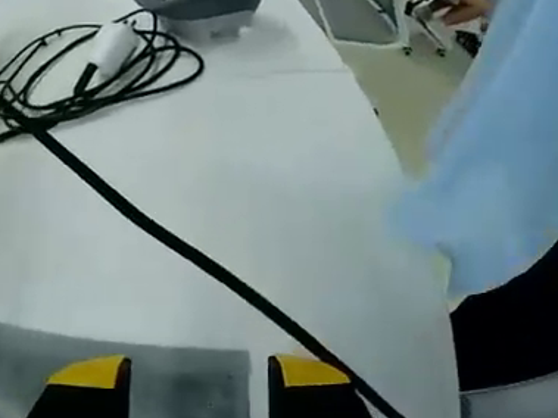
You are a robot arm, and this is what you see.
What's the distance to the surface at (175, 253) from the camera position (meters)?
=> Looks like 0.177 meters.
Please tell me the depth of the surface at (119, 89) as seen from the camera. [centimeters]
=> I'd say 24.8 centimeters.
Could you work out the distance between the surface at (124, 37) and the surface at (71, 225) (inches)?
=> I get 7.6 inches.
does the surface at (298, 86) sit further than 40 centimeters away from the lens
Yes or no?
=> No.
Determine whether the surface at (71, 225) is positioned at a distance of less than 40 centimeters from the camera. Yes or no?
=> Yes.
